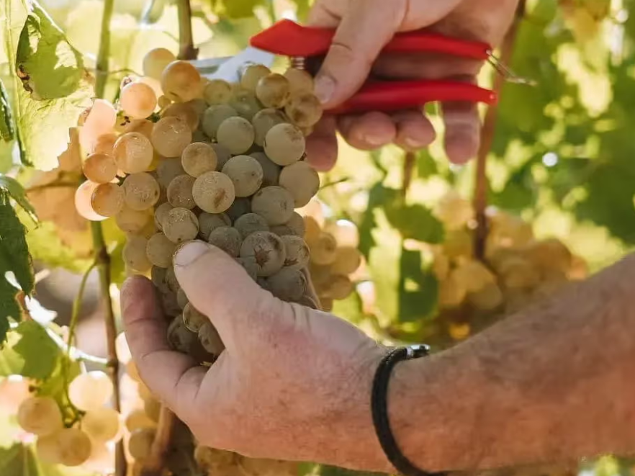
Does the camera see the grape bunch at (x=210, y=181) from a shorter distance than the red shear handle at (x=400, y=43)? Answer in JSON. Answer: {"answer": true}
Is the surface at (x=546, y=311) more remote from the camera than the pruning shears? Answer in JSON. Answer: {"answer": false}
Which one is less deep in the scene, the surface at (x=183, y=114) or the surface at (x=471, y=242)? Answer in JSON. Answer: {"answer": "surface at (x=183, y=114)"}
i need the depth for the surface at (x=309, y=52)
Use m. Answer in JSON. Answer: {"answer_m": 0.646}
